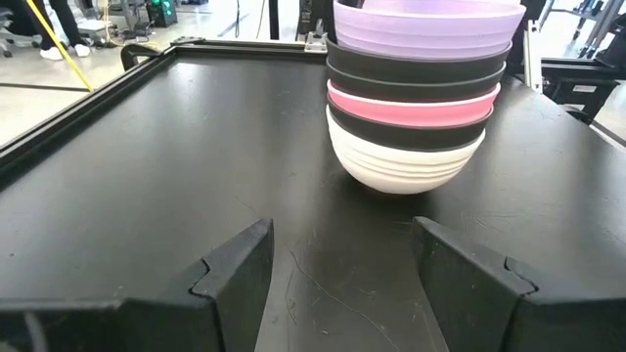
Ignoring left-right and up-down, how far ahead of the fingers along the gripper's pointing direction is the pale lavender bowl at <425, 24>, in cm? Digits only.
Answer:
11.0
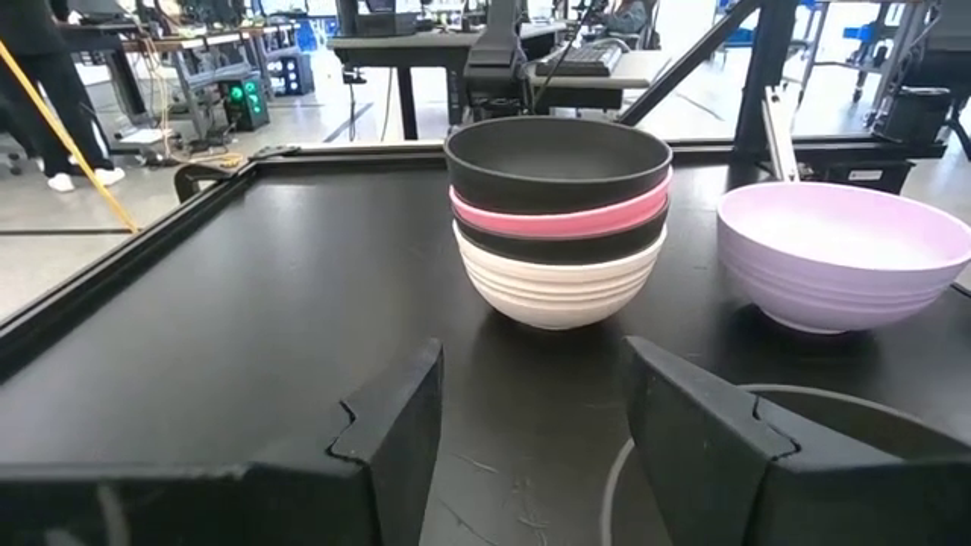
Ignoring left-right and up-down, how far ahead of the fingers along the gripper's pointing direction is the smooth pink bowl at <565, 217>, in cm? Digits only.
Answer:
17.5
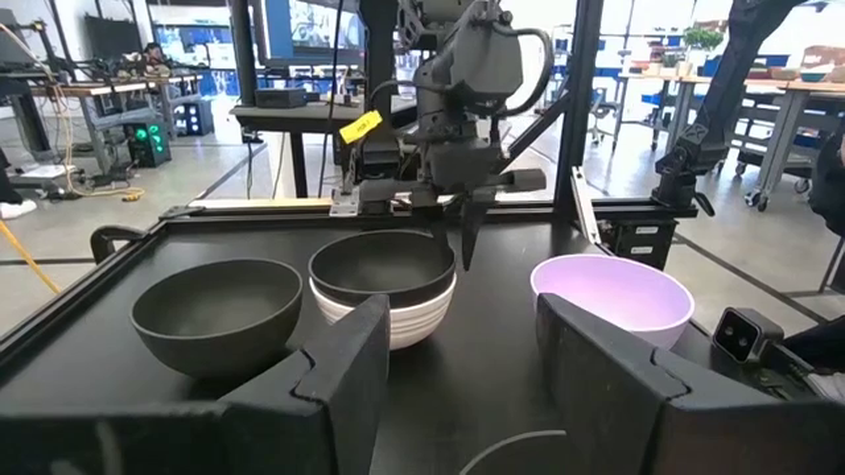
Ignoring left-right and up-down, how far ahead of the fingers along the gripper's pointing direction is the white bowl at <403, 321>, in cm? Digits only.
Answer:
24.7
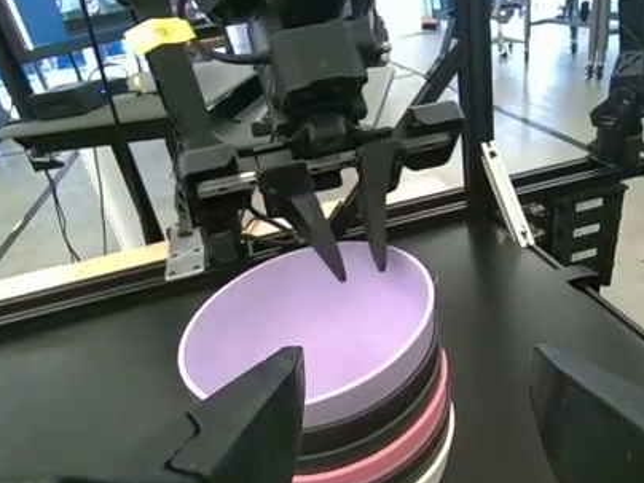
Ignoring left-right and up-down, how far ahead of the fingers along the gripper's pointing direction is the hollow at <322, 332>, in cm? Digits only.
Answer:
22.8
